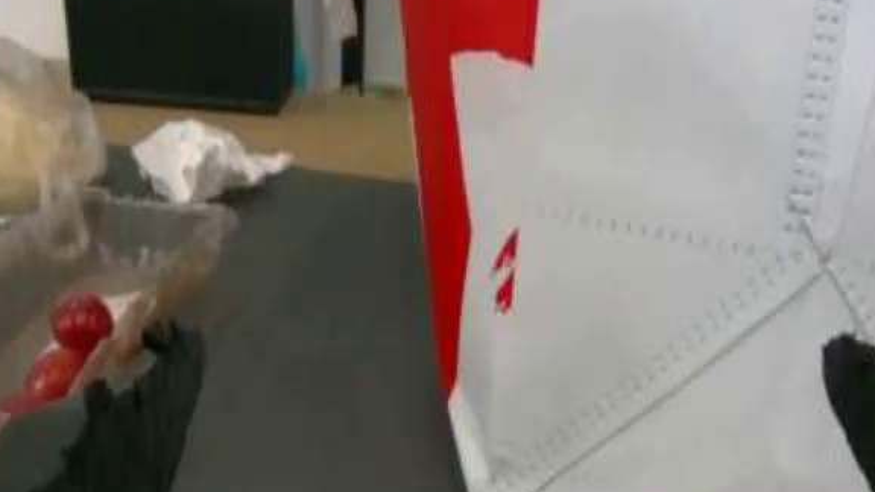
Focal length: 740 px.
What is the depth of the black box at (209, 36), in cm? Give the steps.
Actual span ≈ 21.3 cm
Edges: (67, 25), (293, 43)
Apparent span = √((293 − 67)² + (43 − 25)²) = 227 px
Distance = focal length × actual span / apparent span = 740 × 21.3 / 227 = 69.4 cm
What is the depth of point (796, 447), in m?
0.26
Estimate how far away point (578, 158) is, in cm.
23.9
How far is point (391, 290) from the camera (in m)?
0.46
